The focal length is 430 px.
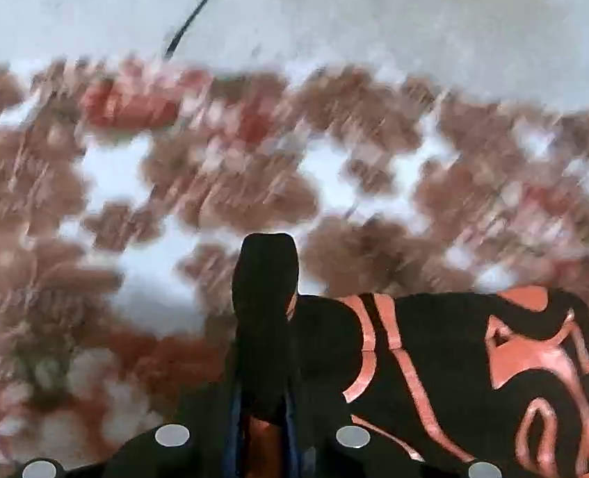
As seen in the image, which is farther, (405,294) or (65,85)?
(65,85)

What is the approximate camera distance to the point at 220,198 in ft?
1.515

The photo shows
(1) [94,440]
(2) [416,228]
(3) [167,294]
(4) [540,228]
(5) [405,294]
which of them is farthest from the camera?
(4) [540,228]

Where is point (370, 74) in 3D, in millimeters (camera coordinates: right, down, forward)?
(132, -276, 676)

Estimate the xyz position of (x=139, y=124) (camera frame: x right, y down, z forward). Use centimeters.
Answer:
(-19.3, -14.6, 50.1)

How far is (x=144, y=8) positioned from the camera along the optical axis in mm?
547

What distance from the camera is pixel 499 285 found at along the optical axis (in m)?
0.476

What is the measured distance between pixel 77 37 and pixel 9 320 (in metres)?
0.469

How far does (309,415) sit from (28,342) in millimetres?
295

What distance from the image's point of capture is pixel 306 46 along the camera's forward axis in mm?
649

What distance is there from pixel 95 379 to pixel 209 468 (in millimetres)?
253

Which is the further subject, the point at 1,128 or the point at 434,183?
the point at 434,183

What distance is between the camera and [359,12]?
24.52 inches

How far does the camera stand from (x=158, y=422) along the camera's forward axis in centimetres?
26.7

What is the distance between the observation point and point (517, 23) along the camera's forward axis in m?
0.669

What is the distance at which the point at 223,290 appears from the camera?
1.224ft

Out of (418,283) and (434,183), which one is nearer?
(418,283)

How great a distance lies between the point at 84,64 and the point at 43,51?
0.081 metres

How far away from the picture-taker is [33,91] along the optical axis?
0.501 meters

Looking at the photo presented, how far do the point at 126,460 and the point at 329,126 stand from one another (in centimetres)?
57.7

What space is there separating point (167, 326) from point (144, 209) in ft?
0.501

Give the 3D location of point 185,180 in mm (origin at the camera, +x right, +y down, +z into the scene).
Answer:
(-121, -66, 465)

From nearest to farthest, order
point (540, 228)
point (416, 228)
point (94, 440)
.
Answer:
1. point (94, 440)
2. point (416, 228)
3. point (540, 228)
